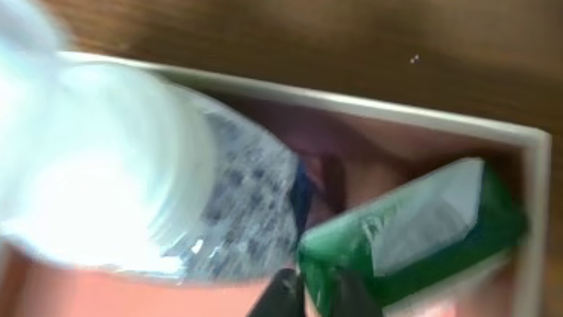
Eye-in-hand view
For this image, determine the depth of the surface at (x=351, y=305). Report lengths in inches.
3.0in from the camera.
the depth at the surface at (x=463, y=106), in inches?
Around 8.4in.
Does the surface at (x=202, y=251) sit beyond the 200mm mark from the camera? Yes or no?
no
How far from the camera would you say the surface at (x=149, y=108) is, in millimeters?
Estimated at 100mm.
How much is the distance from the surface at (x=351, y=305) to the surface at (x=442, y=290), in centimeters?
roughly 5.0cm
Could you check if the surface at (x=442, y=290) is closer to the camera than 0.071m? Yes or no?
no
